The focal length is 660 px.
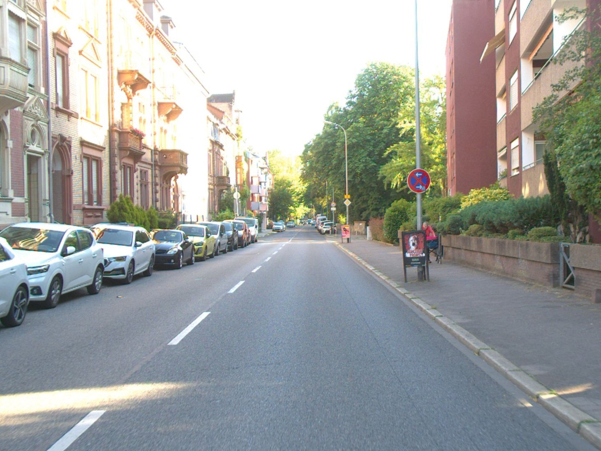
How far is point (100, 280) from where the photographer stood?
51.3 ft

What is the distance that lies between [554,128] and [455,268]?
24.7 ft

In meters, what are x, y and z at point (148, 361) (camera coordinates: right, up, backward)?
(-1.67, -1.43, -7.41)

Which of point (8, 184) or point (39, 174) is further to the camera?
point (39, 174)

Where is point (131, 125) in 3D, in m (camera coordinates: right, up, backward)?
(-9.44, 5.30, -37.29)

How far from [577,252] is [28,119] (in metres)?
19.4

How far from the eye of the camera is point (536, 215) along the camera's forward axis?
15804mm

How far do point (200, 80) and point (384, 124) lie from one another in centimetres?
2046

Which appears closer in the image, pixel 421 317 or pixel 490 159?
pixel 421 317

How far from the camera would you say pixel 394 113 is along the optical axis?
2860 inches

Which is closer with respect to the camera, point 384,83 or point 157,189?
point 157,189

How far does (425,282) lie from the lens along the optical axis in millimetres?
16050

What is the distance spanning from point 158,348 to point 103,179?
25746 millimetres

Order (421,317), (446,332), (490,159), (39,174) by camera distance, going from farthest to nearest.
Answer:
1. (490,159)
2. (39,174)
3. (421,317)
4. (446,332)

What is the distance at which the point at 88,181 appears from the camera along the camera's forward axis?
3095 centimetres

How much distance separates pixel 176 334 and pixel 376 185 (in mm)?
63453

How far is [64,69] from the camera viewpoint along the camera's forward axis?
28036mm

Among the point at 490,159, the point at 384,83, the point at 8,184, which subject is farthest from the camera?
the point at 384,83

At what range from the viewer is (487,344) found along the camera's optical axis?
8.14m

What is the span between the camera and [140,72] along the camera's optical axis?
114 feet

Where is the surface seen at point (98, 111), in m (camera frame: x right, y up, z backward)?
(-9.71, 5.24, -32.21)

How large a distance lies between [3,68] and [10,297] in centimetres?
1157

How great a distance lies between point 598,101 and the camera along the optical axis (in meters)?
10.3
